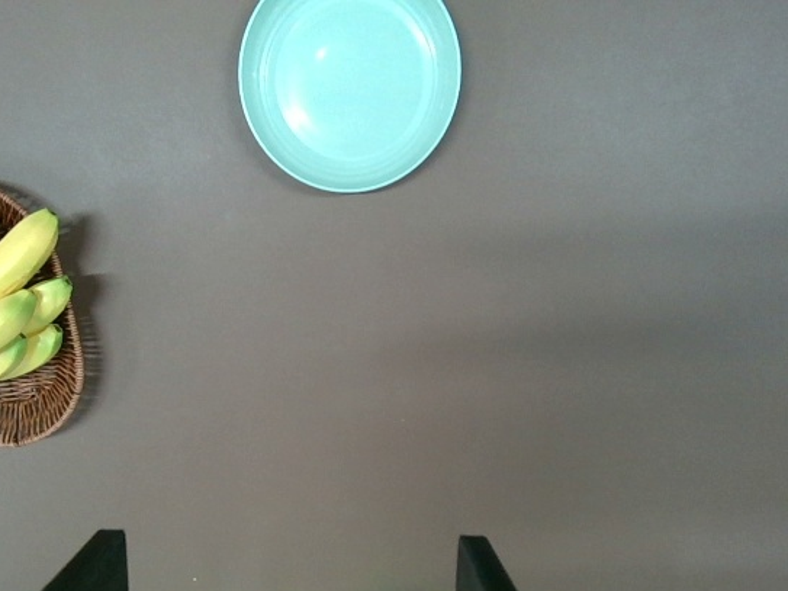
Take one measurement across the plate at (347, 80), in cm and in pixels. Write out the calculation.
Physical size ~ 19.4 cm
Edges: (241, 96), (457, 96)
Apparent size = 457 - 241 = 216 px
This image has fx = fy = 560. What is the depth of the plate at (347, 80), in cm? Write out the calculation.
Depth = focal length * physical size / apparent size = 560 * 19.4 / 216 = 50.3 cm
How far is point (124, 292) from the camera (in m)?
0.583
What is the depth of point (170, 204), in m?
0.556
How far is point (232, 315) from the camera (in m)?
0.588
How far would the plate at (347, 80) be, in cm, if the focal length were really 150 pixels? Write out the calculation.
Depth = focal length * physical size / apparent size = 150 * 19.4 / 216 = 13.5 cm
